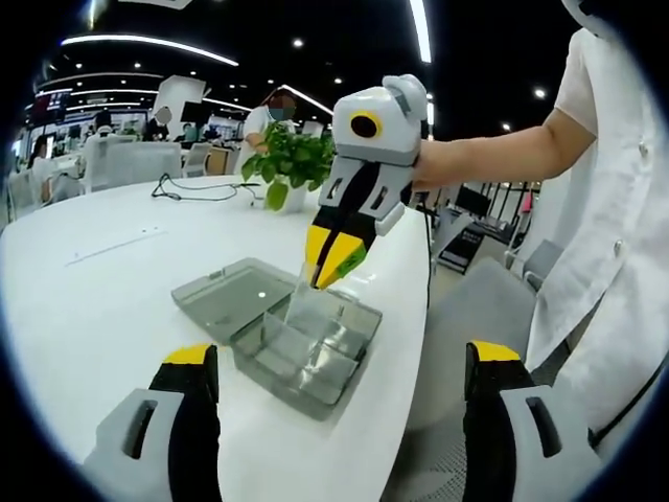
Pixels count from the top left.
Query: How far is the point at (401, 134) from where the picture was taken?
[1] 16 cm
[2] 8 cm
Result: 1
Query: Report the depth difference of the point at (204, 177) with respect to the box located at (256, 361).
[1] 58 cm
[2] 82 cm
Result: 2
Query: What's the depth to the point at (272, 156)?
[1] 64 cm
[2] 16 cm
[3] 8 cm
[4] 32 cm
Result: 1
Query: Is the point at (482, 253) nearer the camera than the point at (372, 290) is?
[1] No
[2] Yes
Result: 1
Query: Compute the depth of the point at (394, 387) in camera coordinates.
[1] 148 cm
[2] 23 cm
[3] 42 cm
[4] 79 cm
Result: 2
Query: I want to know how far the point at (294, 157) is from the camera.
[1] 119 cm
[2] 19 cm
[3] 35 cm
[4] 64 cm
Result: 4
